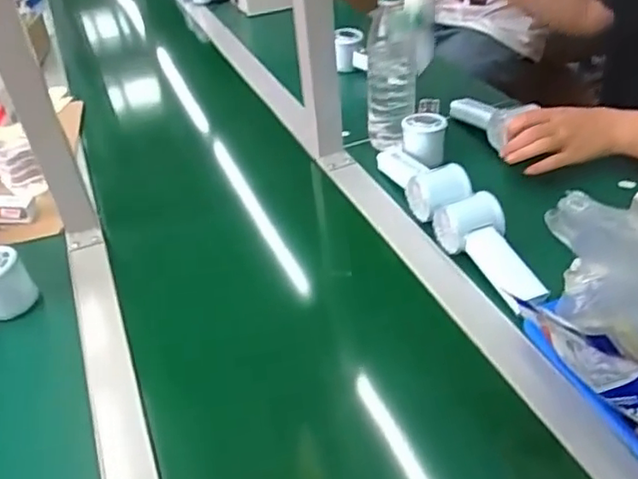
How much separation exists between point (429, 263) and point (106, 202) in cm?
177.0

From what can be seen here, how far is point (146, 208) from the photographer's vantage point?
2161 millimetres

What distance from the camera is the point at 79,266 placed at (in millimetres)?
724

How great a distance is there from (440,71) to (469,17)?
14.3 cm

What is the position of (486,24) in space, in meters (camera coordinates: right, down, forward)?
(0.414, -0.532, 1.511)

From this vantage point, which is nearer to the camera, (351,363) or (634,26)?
(634,26)

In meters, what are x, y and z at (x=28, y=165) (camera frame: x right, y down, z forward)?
(-0.377, -0.096, 0.792)

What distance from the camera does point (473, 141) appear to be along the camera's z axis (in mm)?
875

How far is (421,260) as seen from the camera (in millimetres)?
678

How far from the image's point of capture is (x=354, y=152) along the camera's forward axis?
0.896 meters

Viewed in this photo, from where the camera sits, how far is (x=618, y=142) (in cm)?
74.0

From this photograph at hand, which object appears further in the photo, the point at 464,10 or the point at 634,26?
the point at 464,10

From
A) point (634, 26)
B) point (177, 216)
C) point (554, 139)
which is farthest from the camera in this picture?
point (177, 216)

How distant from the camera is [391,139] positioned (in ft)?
2.837

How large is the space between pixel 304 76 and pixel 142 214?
1209mm

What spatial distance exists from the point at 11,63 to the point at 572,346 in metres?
0.624

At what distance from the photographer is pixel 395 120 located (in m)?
0.837

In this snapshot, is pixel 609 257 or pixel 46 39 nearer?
pixel 609 257

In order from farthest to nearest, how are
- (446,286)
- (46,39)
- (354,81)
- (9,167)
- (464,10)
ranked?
(464,10) → (46,39) → (354,81) → (9,167) → (446,286)

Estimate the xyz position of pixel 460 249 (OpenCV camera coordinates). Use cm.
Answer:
(15.1, 1.0, 65.1)

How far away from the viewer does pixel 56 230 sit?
2.502 ft

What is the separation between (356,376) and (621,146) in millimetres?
772

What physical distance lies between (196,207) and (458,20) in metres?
1.045
